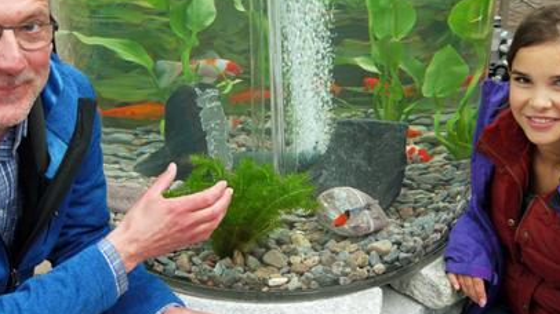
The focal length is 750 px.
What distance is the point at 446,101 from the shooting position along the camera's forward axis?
7.40 ft

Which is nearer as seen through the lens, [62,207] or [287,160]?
[62,207]

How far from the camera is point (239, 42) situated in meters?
2.11

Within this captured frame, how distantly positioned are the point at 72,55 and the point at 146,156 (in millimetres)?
393

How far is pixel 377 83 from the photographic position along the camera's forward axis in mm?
2193

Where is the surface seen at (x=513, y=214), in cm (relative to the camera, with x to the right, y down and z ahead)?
(56, 14, 181)

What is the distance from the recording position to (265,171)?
1910mm

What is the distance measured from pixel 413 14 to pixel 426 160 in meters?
0.47

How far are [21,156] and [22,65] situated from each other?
29cm

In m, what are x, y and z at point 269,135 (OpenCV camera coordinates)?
(-0.03, -0.07, 2.27)

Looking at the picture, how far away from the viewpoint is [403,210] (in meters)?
2.17

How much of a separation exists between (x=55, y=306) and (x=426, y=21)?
4.35 feet

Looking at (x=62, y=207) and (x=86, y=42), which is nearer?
(x=62, y=207)

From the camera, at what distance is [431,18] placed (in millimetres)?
2158

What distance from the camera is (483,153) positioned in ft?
6.08

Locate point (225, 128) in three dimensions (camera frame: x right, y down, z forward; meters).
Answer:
(-0.16, -0.08, 2.24)

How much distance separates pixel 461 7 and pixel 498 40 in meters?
0.87

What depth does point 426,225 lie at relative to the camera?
2.07 meters

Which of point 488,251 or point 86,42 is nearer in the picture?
point 488,251

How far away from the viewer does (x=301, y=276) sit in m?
1.91

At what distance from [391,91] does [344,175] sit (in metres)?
0.29
